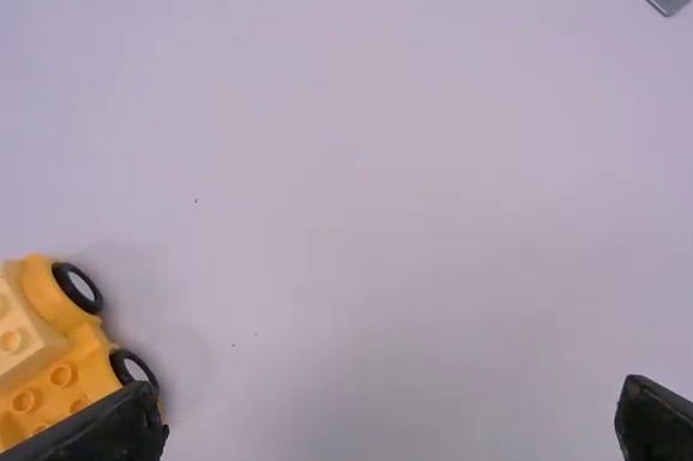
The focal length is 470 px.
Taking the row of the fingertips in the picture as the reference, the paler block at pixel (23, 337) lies above it.
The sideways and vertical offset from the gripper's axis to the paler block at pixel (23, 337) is 13.6 centimetres to the left and 3.8 centimetres down.
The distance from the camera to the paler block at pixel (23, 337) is 17.3 centimetres.
